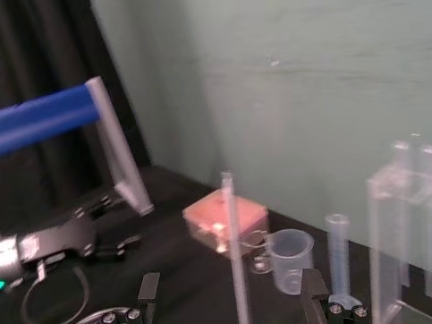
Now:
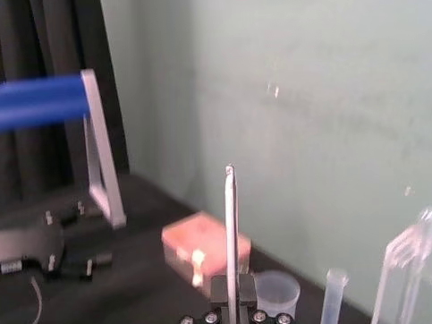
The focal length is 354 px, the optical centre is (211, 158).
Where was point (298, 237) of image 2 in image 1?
[320, 199]
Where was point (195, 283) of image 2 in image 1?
[220, 250]
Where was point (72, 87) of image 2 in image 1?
[81, 96]
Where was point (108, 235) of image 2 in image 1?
[139, 223]
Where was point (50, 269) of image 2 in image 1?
[86, 255]
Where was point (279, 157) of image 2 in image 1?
[288, 126]
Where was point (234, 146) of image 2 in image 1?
[245, 123]
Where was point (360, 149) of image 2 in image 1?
[361, 104]
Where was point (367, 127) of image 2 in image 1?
[364, 81]
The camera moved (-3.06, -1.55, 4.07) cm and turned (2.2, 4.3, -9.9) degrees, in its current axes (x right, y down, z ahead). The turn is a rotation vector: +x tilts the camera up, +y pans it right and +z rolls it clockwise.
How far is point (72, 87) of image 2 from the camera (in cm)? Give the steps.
Match in image 1: (81, 96)
Lens distortion: small
Without the rotation = (81, 96) rotated by (-2.2, -4.3, 9.9) degrees = (63, 84)
Disparity in x = 63 - 72 = -9 px, too small to triangulate
Depth ≈ 60.2 cm
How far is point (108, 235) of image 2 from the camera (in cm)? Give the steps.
Match in image 1: (139, 223)
Lens distortion: small
Without the rotation = (139, 223) rotated by (-2.2, -4.3, 9.9) degrees = (99, 222)
Disparity in y = 222 - 235 = -13 px
Pixels from centre = 222 - 158 = 64 px
Depth = (focal length · move down - pixels from centre · move ahead) / disparity = (354 · (-1.55) - 64 · 4.07) / (-13) = (-548.7 - 260.48) / (-13) = -809.18 / (-13) = 62.2 cm
